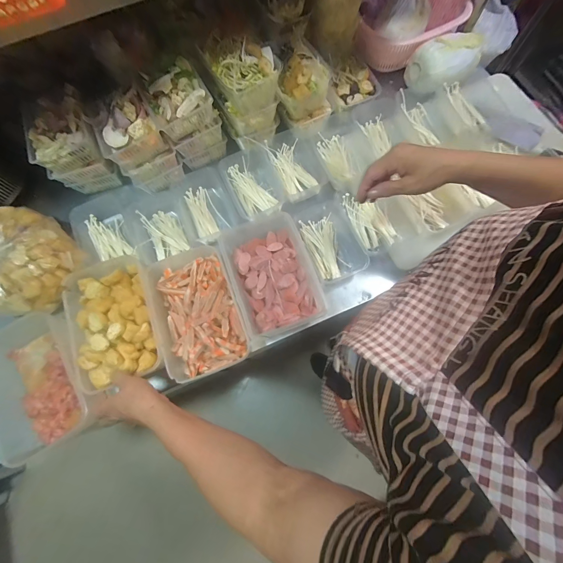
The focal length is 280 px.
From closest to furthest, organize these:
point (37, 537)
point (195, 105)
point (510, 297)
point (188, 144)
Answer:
point (510, 297), point (195, 105), point (188, 144), point (37, 537)

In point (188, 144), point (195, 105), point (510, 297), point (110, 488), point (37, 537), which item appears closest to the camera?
point (510, 297)

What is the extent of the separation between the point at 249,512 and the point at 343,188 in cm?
54.2

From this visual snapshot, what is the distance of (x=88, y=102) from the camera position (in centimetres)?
53.8

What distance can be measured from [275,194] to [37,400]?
611 mm

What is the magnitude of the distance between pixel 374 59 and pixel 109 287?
0.758 metres

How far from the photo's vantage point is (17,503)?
1.277 m

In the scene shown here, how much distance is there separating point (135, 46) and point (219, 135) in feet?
0.651

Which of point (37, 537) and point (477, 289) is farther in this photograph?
point (37, 537)

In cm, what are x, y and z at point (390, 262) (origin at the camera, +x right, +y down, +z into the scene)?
(22.0, -3.9, 57.3)

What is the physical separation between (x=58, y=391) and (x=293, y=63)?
767mm

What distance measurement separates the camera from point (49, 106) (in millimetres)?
539

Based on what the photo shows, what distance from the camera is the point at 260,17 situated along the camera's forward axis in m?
0.554

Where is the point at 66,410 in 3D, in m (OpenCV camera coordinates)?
(-0.400, 0.240, 0.528)

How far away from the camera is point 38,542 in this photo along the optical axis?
50.81 inches

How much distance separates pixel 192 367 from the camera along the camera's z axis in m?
0.516

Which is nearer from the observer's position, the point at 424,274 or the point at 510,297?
the point at 510,297

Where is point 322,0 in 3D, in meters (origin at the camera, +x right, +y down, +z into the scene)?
(0.079, -0.542, 0.547)

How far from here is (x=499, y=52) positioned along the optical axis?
2.179 ft

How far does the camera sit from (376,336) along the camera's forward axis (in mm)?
257

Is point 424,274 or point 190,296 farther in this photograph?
point 190,296

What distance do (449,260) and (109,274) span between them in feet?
1.869

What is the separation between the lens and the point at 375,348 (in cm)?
24.6
